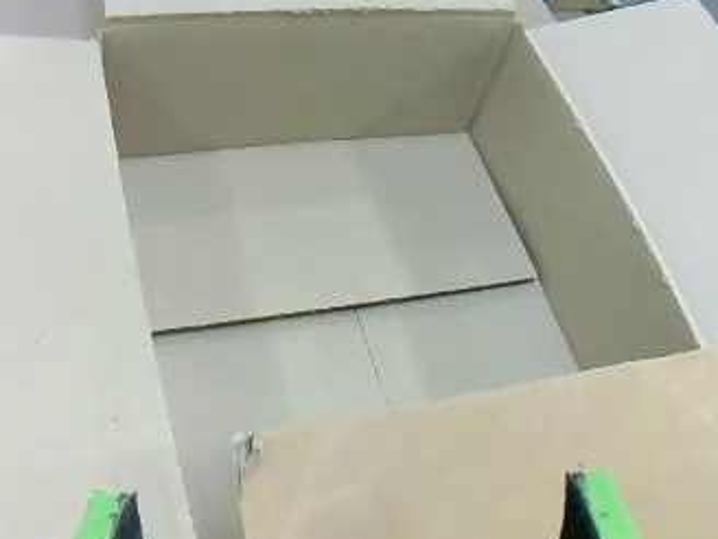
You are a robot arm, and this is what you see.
The distance from the camera to the spot at x=5, y=301 comes out to 27.5 centimetres.
By my estimate, the spot at x=522, y=36 is 46.1 centimetres from the camera.
Between the spot at x=495, y=375 and the spot at x=539, y=448, the more distant from the lens is the spot at x=495, y=375.
The spot at x=44, y=474 appears at a camera distance of 24.6 centimetres.
The distance from the spot at x=5, y=301 to the spot at x=386, y=90 is 27.7 centimetres.
The spot at x=386, y=90 appears at a camera distance of 47.4 centimetres.
Measured point to point, the spot at x=44, y=474 and the spot at x=495, y=375 are 26.5 centimetres apart.
The camera depth at the spot at x=368, y=434 is 25.1 centimetres.
